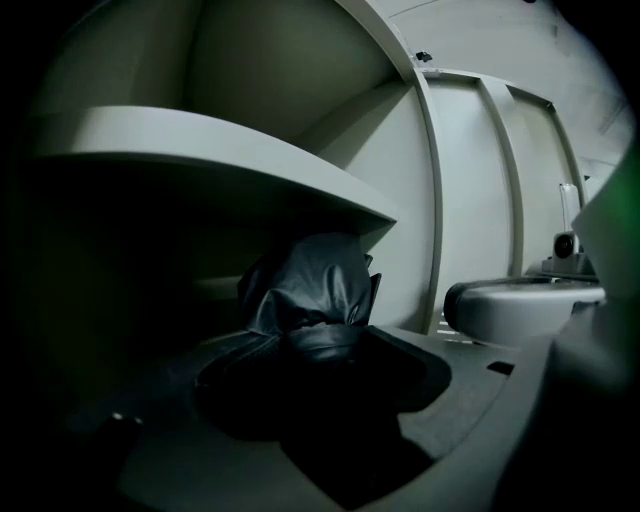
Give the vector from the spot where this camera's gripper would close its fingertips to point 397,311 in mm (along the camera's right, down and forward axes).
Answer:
(90, 19, 65)

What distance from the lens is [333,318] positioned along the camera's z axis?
99 millimetres

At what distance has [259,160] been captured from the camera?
0.059 meters

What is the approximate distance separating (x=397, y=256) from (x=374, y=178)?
116 millimetres

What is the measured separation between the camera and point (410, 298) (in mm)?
162

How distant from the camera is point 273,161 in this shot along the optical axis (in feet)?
0.209

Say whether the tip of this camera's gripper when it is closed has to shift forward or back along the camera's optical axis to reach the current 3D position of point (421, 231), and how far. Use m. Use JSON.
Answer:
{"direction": "forward", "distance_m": 0.044}

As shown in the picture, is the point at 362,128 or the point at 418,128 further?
the point at 362,128

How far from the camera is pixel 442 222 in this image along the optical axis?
0.126 metres

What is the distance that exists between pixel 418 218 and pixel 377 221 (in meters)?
0.051

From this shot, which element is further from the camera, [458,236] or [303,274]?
[458,236]

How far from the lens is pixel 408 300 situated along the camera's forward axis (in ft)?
0.539

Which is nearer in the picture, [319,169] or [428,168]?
[319,169]

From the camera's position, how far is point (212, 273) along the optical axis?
335 millimetres

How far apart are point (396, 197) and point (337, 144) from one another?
0.168 m

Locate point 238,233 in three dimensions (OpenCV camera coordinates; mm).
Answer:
(-220, -57, 372)

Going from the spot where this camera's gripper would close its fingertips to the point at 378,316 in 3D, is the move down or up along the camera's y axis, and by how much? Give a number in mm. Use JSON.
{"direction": "down", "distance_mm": 34}

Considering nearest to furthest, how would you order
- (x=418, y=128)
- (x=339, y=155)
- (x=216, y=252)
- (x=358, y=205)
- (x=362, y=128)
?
(x=358, y=205) < (x=418, y=128) < (x=362, y=128) < (x=339, y=155) < (x=216, y=252)

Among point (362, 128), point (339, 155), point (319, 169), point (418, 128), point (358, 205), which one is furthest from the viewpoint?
point (339, 155)

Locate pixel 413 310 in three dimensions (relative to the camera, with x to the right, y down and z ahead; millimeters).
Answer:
(111, 67, 158)

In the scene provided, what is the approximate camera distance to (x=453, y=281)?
13.3 centimetres

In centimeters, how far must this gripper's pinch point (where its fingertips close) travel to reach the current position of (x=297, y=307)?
3.3

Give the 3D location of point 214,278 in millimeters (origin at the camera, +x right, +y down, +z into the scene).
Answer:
(-273, 61, 339)

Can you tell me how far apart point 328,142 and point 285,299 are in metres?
0.312

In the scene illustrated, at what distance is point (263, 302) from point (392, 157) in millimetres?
229

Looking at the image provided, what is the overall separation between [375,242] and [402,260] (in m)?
0.045

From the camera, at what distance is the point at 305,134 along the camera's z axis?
324 mm
